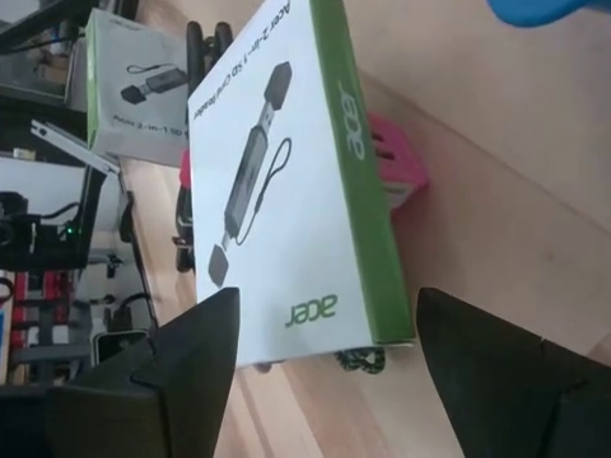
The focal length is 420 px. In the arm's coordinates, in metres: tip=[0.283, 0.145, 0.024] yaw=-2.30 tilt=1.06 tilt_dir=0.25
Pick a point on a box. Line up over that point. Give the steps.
Box: pixel (295, 246)
Where the gripper would land: (330, 303)
Error right in the image: about -0.006 m
Error up in the image: about 0.015 m
Image right, in the arm's axes = (cos(yaw), sin(yaw)) = (cos(-2.30), sin(-2.30)) = (-0.666, -0.746)
Image up, in the arm's axes = (-sin(yaw), cos(yaw)) = (0.746, -0.666)
Move = error right * image right + error up * image up = -0.006 * (-0.666, -0.746) + 0.015 * (0.746, -0.666) = (0.015, -0.006) m
New position = tip + move = (0.283, 0.145) + (0.015, -0.006) = (0.298, 0.139) m
Length of the move = sqrt(0.015^2 + (-0.006)^2) = 0.016 m
Lined up before moving (within 0.02 m)? 0.016 < 0.02, so yes
